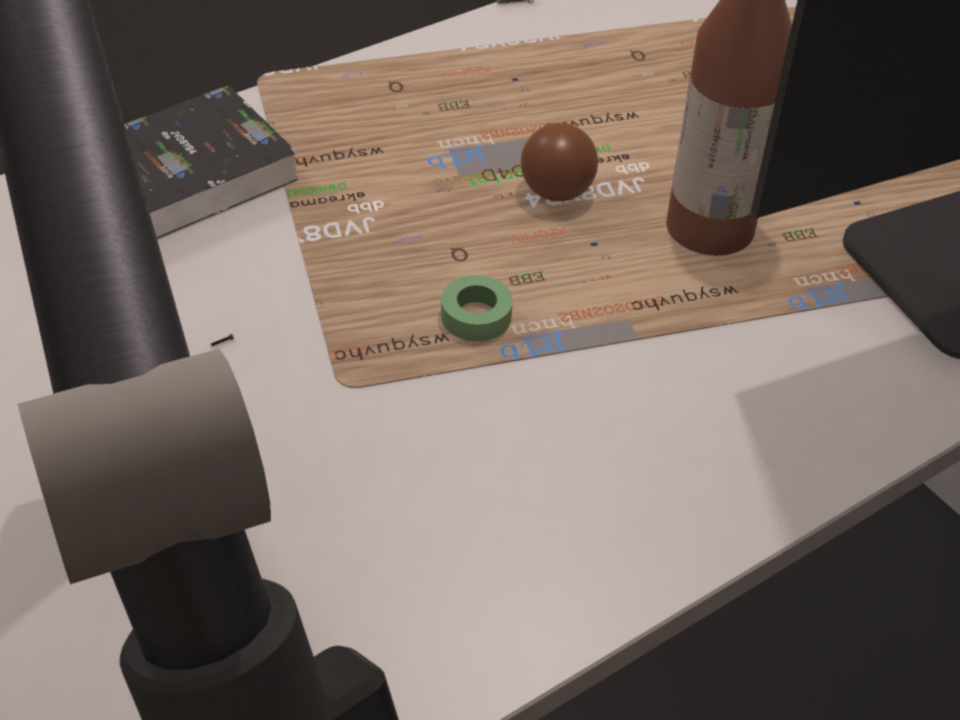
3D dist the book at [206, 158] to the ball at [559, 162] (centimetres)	30
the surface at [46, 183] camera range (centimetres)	52
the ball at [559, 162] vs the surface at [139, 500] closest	surface at [139, 500]
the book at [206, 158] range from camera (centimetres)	120
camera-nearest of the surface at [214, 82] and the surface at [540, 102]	surface at [540, 102]
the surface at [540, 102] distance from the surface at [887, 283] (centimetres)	37
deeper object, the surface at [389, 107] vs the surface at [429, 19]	surface at [429, 19]
